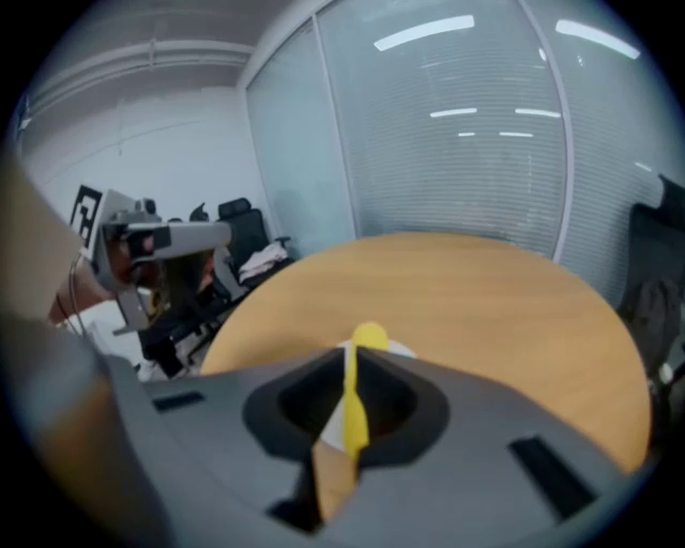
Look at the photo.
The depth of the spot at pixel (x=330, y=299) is 14.4 in.
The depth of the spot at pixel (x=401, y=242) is 24.9 in.
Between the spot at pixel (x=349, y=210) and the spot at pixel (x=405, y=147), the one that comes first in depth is the spot at pixel (x=405, y=147).
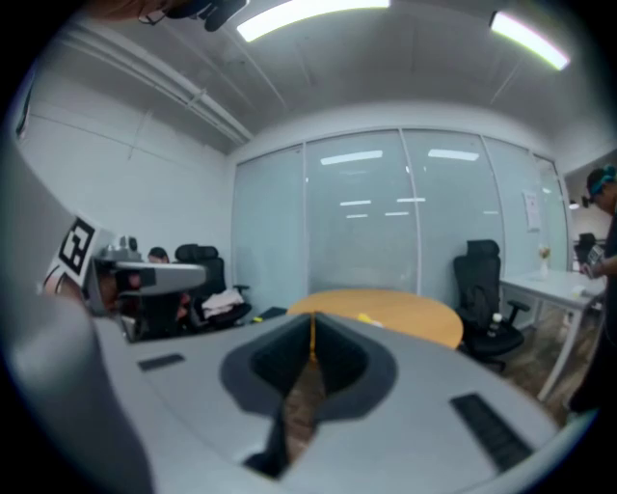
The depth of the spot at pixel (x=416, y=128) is 42.8 in.
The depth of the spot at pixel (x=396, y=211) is 47.1 in.
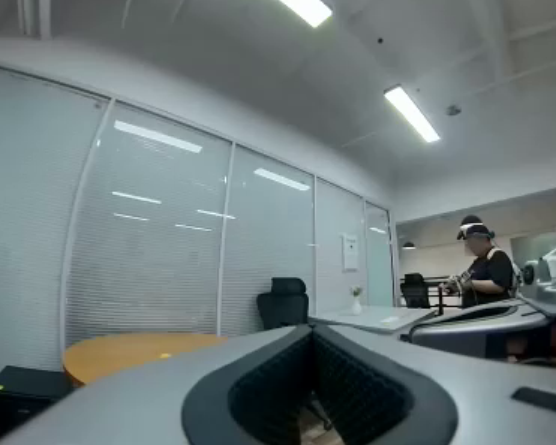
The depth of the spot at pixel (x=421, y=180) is 138.8 in.
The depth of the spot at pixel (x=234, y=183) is 78.6 in.
